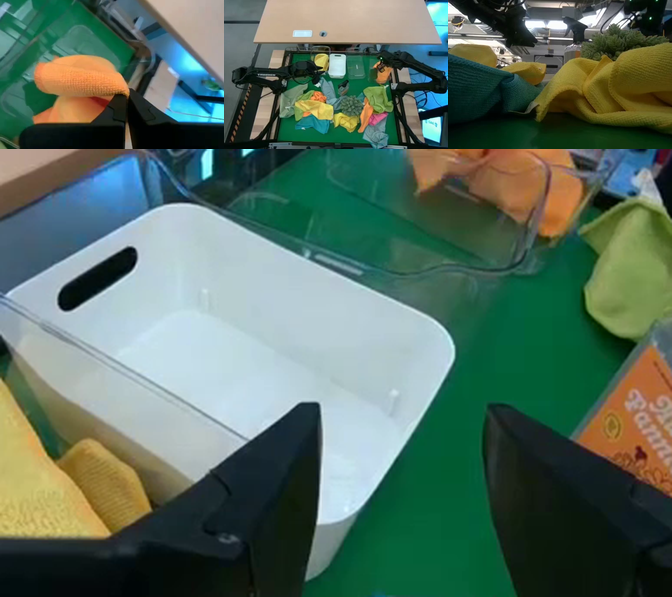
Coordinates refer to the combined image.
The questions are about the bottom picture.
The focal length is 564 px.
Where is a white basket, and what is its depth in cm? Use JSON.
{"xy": [244, 377], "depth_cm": 35.0}
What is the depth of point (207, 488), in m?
0.070
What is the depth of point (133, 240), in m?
0.326
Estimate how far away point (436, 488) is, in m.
0.318
